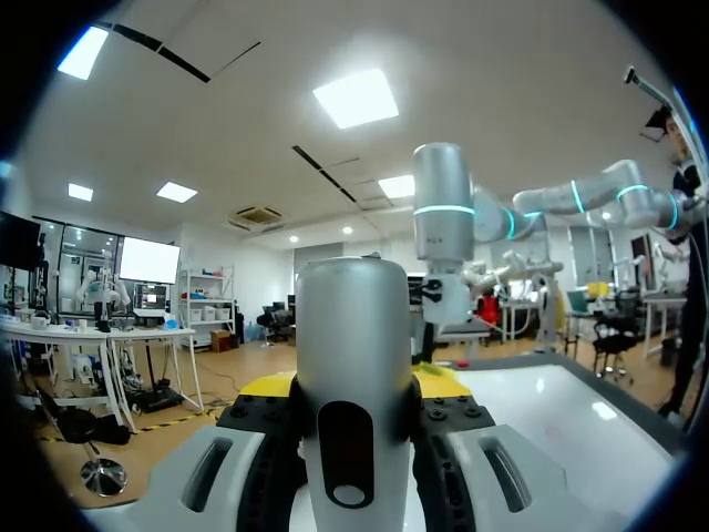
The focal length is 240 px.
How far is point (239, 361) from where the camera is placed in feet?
10.48

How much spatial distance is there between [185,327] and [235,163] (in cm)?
306.2

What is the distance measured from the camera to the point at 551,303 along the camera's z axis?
1613 mm

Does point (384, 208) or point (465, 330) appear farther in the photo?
point (384, 208)

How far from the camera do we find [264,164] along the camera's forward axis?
8.265 ft

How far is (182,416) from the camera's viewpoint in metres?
1.26

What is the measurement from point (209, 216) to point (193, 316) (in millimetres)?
1943

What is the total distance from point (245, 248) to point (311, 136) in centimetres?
388.3

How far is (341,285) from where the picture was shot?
0.08m

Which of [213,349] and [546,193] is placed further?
[213,349]

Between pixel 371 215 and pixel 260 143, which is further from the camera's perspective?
pixel 371 215

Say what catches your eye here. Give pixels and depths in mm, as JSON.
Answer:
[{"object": "probe", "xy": [352, 388], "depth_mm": 75}]

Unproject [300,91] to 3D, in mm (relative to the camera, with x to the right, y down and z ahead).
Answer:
(-499, -1539, 1484)

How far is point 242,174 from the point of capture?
2.65 meters

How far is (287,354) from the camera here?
3.99 meters

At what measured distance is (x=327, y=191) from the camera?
3417mm

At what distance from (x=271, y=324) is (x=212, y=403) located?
124.11 inches

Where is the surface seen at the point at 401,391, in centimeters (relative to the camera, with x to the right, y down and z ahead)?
(1.6, 4.5, 8.2)
